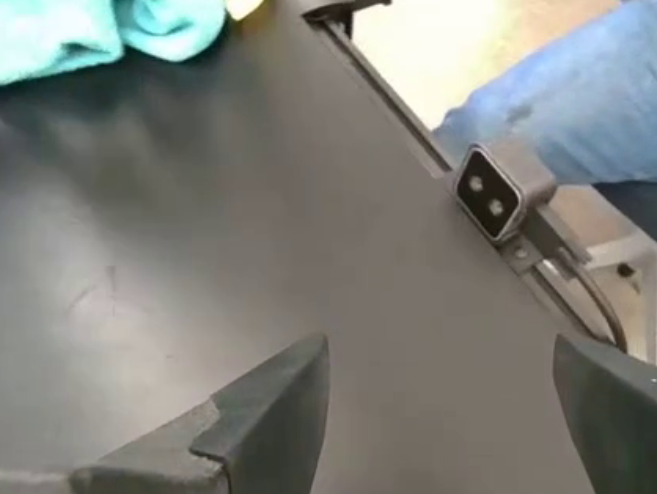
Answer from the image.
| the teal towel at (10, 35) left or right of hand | Left |
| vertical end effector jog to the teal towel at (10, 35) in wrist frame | Up 0.088 metres |
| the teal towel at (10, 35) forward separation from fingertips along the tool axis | 0.228 metres |
